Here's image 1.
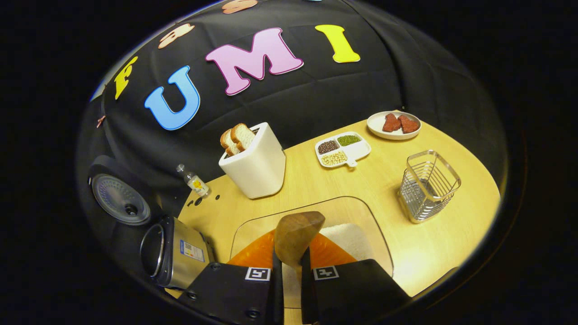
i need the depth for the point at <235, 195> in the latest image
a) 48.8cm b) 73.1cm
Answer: a) 48.8cm
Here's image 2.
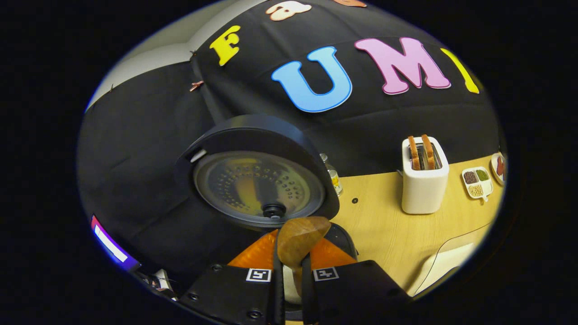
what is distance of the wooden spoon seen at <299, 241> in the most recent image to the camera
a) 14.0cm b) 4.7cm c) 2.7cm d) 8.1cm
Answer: d) 8.1cm
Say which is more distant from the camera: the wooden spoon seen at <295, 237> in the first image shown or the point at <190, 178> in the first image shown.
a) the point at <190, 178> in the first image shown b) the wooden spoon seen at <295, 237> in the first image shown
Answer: a) the point at <190, 178> in the first image shown
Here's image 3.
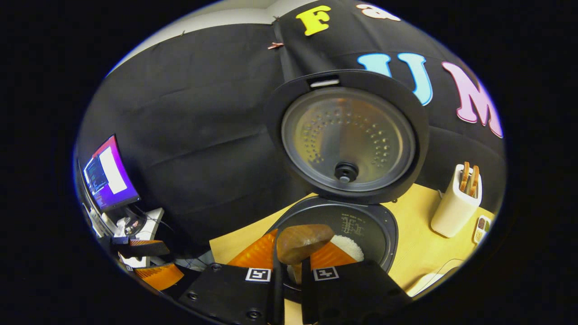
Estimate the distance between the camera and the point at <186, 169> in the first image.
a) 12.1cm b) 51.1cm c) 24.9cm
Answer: b) 51.1cm
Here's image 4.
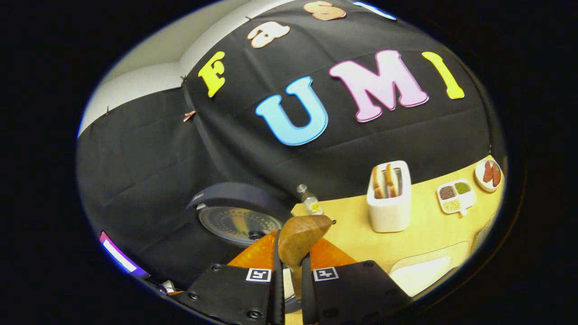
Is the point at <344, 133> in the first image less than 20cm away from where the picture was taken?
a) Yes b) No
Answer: b) No
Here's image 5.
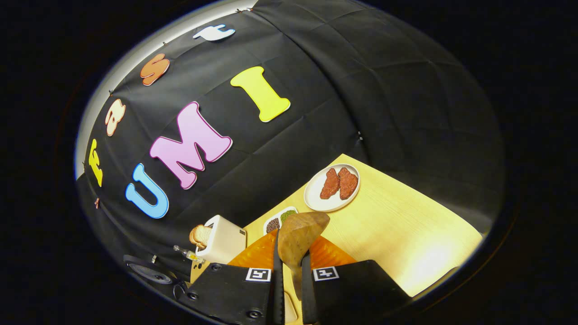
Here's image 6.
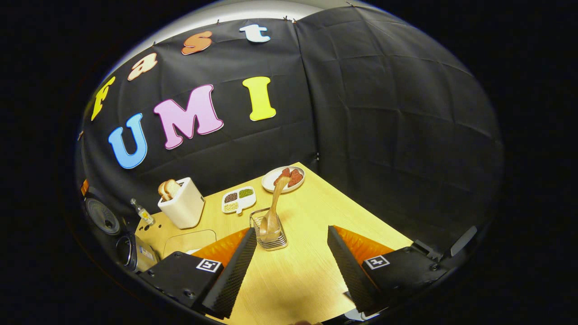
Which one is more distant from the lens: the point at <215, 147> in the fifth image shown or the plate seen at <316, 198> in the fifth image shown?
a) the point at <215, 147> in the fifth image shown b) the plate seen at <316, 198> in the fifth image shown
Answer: a) the point at <215, 147> in the fifth image shown
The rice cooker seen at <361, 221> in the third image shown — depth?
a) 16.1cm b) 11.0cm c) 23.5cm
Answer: c) 23.5cm
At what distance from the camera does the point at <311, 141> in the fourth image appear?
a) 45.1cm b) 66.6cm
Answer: b) 66.6cm
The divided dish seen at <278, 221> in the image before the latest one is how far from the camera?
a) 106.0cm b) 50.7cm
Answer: b) 50.7cm
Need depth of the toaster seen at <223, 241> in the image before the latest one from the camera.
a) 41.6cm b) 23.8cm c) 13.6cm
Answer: a) 41.6cm
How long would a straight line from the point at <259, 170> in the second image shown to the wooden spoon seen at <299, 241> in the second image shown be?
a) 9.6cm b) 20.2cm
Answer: a) 9.6cm
